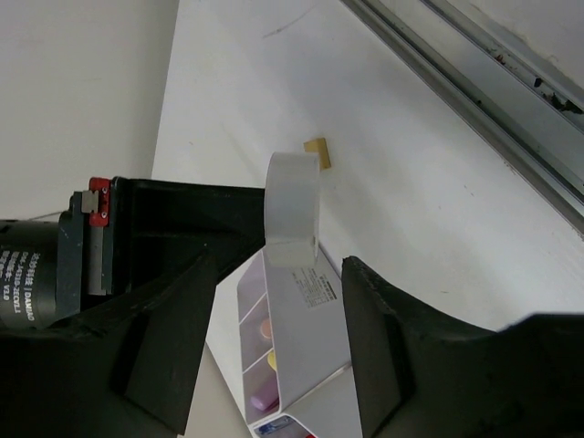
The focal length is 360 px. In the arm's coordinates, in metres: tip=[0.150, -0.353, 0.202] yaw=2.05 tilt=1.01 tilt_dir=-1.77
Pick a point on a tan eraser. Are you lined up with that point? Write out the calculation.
Tan eraser: at (317, 145)
Spot straight below the gripper: (299, 255)
Gap right in the picture: about -0.164 m (as if seen from straight overhead; perspective puts the point's pixel right of the landing spot)
Gap up in the picture: about 0.021 m
Picture right, in the arm's axes = (cos(yaw), sin(yaw)) = (cos(2.05), sin(2.05)) = (-0.461, 0.887)
Picture up, in the arm's axes = (-sin(yaw), cos(yaw)) = (-0.887, -0.461)
Move = gap right * picture right + gap up * picture up = -0.164 * (-0.461, 0.887) + 0.021 * (-0.887, -0.461) = (0.057, -0.155) m
New position = tip + move = (0.150, -0.353) + (0.057, -0.155) = (0.207, -0.508) m
Distance to move = sqrt(0.057^2 + (-0.155)^2) = 0.165 m
Lined up (within 0.02 m)? 0.165 >= 0.02, so no
